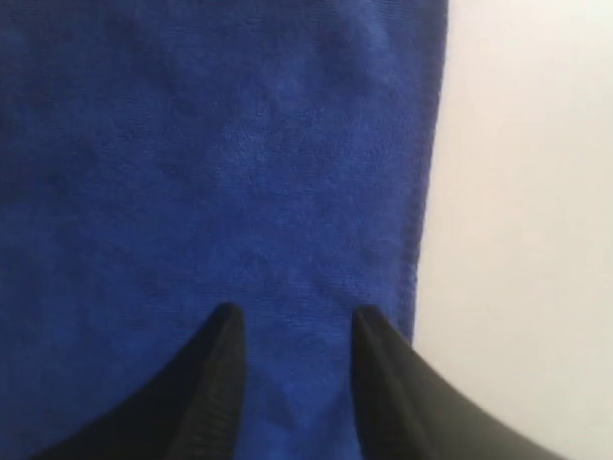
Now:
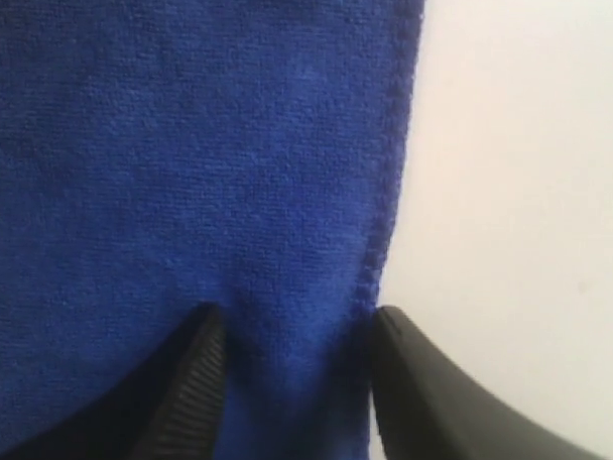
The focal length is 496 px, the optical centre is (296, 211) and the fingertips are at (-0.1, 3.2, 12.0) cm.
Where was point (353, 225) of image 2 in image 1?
[394, 232]
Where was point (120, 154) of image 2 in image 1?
[240, 178]
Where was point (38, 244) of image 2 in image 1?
[181, 237]
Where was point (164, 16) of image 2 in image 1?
[276, 90]
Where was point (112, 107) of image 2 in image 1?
[237, 146]
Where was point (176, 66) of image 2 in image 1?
[280, 121]
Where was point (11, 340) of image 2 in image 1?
[155, 303]
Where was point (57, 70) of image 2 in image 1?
[204, 121]
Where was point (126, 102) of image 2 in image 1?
[246, 143]
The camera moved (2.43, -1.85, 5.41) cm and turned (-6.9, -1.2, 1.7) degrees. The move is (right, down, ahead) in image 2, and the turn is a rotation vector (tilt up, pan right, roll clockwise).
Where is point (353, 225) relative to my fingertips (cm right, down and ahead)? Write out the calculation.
Same point in image 1: (394, 232)
Lens distortion: small
Without the rotation = (394, 232) rotated by (6.9, 1.2, -1.7) degrees = (405, 169)
Disparity in y = 169 − 225 = -56 px
Pixels from centre = 169 − 211 = -42 px
Depth = (focal length × move down − pixels from centre × move ahead) ÷ disparity = (496 × (-1.85) − (-42) × 5.41) ÷ (-56) = (-917.6 − (-227.22)) ÷ (-56) = -690.38 ÷ (-56) = 12.3 cm
Right of the camera = (x − centre x) × depth ÷ focal length = (353 − 296) × 12.3 ÷ 496 = 1.4 cm
Down from the camera = (y − centre y) × depth ÷ focal length = (225 − 211) × 12.3 ÷ 496 = 0.3 cm
Offset = (right, down, depth) − fingertips = (1.4, 0.3, 12.3) − (-0.1, 3.2, 12.0) = (1.5, -2.9, 0.3) cm
If I closed now, would that point be between the fingertips? no
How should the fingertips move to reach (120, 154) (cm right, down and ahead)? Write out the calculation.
Same point in image 1: (240, 178)
Lens distortion: small
Without the rotation = (240, 178) rotated by (6.9, 1.2, -1.7) degrees = (248, 119)
Disparity in x = 248 − 120 = 128 px
Pixels from centre = 248 − 296 = -48 px
Depth = (focal length × move right − pixels from centre × move ahead) ÷ disparity = (496 × 2.43 − (-48) × 5.41) ÷ 128 = (1205.28 − (-259.68)) ÷ 128 = 1464.96 ÷ 128 = 11.4 cm
Right of the camera = (x − centre x) × depth ÷ focal length = (120 − 296) × 11.4 ÷ 496 = -4.0 cm
Down from the camera = (y − centre y) × depth ÷ focal length = (154 − 211) × 11.4 ÷ 496 = -1.3 cm
Offset = (right, down, depth) − fingertips = (-4.0, -1.3, 11.4) − (-0.1, 3.2, 12.0) = (-3.9, -4.5, -0.6) cm
If I closed now, would that point be between the fingertips? no
